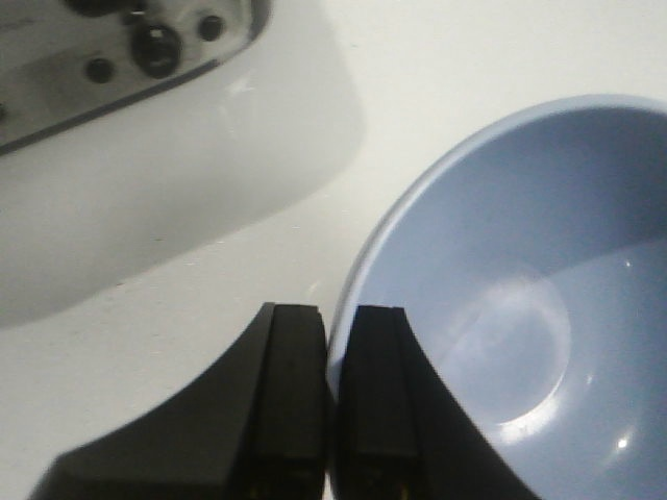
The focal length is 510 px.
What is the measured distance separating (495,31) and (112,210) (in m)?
0.273

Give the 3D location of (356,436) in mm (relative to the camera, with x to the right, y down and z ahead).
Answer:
(3, 31, 76)

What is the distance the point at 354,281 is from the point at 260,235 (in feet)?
0.628

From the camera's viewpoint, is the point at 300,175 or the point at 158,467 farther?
the point at 300,175

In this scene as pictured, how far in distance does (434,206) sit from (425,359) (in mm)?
48

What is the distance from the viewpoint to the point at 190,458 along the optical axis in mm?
65

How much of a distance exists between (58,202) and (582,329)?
27.9 centimetres

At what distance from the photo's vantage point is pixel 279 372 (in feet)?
0.301

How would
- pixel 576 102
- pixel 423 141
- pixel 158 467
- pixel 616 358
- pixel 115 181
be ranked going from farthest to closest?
pixel 423 141 > pixel 115 181 > pixel 616 358 > pixel 576 102 > pixel 158 467

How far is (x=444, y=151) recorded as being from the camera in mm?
330

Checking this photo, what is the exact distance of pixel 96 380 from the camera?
284 millimetres

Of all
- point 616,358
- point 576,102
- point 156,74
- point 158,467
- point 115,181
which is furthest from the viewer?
point 115,181

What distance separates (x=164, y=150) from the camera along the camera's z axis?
311mm

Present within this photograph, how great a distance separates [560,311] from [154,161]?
24.1cm

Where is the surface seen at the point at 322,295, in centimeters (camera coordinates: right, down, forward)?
(-0.7, 4.1, 30.3)

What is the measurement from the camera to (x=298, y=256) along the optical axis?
306 millimetres

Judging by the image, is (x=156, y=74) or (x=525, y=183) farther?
(x=156, y=74)

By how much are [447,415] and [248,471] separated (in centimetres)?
3.2

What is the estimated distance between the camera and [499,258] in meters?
0.152

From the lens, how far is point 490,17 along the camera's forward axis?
0.350 meters

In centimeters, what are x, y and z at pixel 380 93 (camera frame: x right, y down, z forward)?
(3.0, -8.7, 33.2)

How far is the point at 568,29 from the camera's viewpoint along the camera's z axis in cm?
35.3
